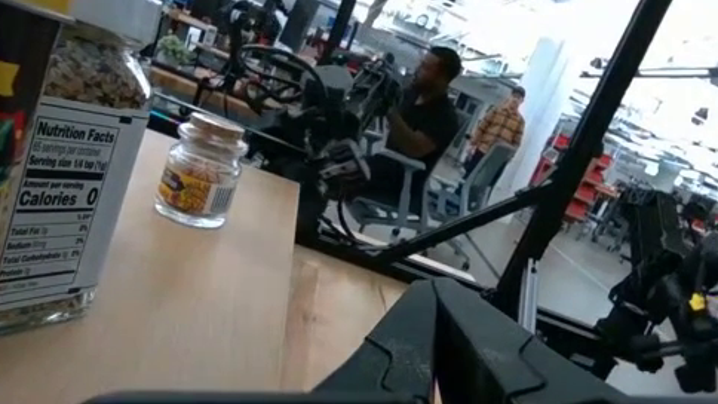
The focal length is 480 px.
Between pixel [644, 94] and pixel [327, 266], the lens is nearest to pixel [327, 266].
Seen from the camera, pixel [561, 28] lies at a depth of 15.1 feet.
Of pixel [484, 11] and pixel [476, 318], the one with the larger depth is pixel [484, 11].
Going straight from pixel [484, 11] to pixel [327, 266] covers 14.9 feet.
Pixel [588, 60] appears at a camera distance of 14.6 feet.
The camera is separated from pixel [422, 375] by 0.2 feet.
